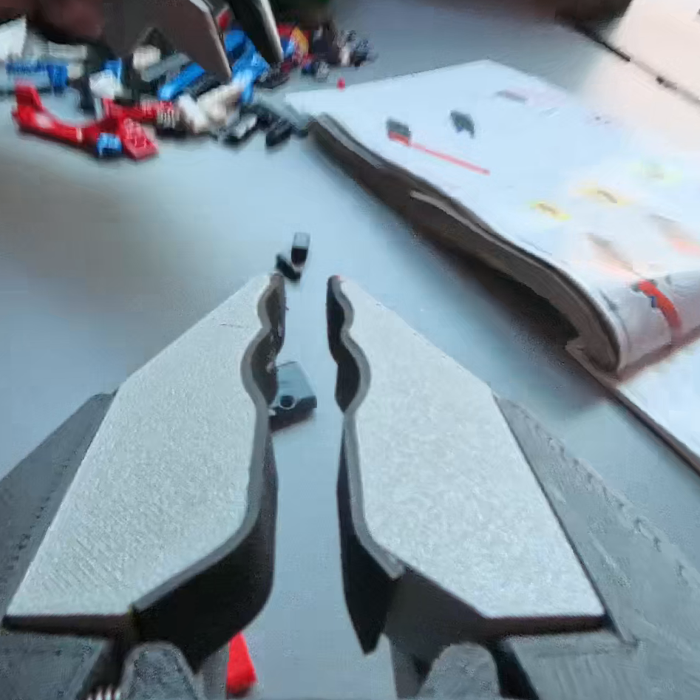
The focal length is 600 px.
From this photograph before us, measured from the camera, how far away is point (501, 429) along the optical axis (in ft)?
0.301

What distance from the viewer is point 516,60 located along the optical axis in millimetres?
505

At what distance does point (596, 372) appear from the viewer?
0.895 ft

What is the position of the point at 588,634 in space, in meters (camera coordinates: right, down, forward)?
(0.025, 0.030, 0.066)

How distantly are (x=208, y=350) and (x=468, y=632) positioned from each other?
0.207ft

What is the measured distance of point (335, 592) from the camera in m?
0.192

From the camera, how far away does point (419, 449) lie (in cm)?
8.7

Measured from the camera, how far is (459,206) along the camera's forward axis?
0.306 m

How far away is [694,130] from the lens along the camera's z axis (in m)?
0.458

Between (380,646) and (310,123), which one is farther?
(310,123)

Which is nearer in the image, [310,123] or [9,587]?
[9,587]

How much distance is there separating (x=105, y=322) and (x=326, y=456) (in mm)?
112

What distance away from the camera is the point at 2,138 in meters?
0.328

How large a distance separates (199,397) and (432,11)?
57.3 centimetres

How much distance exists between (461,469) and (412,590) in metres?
0.020

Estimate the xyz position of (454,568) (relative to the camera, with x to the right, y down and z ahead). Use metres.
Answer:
(0.012, 0.025, 0.071)

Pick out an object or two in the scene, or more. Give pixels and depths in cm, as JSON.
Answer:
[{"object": "warm tan floor", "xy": [673, 45], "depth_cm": 57.9}, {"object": "flat grey tabletop", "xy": [58, 321], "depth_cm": 24.7}, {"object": "black connector", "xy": [293, 386], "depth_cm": 23.5}]

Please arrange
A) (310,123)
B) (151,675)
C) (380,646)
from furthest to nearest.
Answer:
1. (310,123)
2. (380,646)
3. (151,675)
